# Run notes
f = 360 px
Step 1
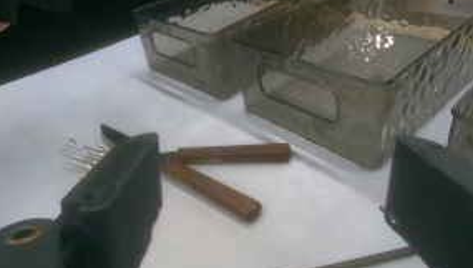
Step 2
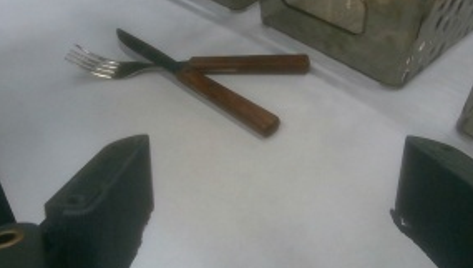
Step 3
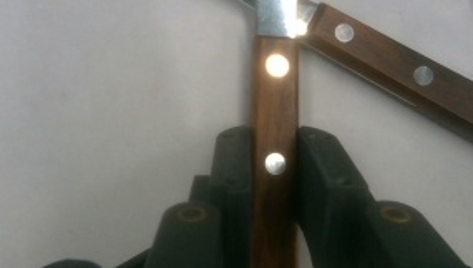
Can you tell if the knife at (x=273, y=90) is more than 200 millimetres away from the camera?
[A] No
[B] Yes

A

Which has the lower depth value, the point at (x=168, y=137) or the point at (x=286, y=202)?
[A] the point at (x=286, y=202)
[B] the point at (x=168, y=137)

A

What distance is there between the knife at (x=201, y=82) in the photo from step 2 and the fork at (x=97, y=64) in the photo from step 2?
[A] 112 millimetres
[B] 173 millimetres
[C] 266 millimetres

A

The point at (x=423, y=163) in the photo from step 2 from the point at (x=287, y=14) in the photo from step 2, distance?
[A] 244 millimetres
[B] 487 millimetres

A

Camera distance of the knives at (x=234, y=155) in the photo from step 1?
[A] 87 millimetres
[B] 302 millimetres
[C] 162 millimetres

B

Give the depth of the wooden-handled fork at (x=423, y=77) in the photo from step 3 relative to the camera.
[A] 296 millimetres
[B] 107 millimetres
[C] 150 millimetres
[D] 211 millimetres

B

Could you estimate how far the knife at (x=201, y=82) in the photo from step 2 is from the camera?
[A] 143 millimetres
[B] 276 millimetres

B

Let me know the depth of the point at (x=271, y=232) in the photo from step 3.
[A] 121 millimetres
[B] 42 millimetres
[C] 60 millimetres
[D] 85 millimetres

D

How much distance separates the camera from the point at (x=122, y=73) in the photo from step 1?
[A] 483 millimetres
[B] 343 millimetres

A

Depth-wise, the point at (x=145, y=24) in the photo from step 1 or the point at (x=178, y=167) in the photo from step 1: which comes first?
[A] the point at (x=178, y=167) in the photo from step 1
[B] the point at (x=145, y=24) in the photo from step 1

A

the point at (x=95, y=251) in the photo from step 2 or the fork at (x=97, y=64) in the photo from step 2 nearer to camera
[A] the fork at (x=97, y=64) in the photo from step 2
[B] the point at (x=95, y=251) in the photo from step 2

B

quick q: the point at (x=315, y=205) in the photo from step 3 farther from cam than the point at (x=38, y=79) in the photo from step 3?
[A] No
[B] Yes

A

